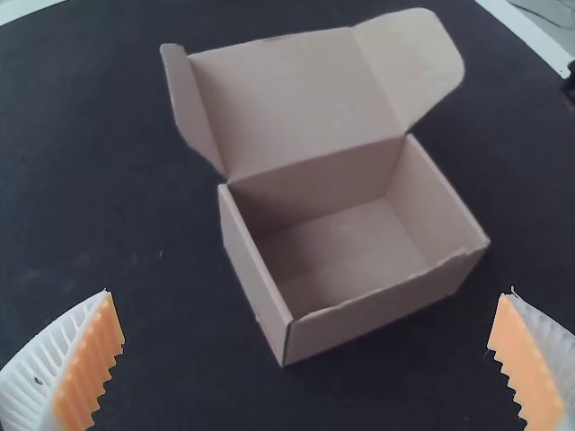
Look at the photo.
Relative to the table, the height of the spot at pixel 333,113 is 4 inches.
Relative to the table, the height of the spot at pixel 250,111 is 4 inches.
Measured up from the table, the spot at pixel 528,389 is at 11 inches.
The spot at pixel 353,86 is 4 inches above the table.
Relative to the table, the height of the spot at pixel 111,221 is 0 inches.
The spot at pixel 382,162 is 2 inches above the table.
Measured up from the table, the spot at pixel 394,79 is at 5 inches.
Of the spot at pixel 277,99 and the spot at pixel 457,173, the spot at pixel 457,173 is lower.
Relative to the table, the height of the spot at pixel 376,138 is 4 inches.
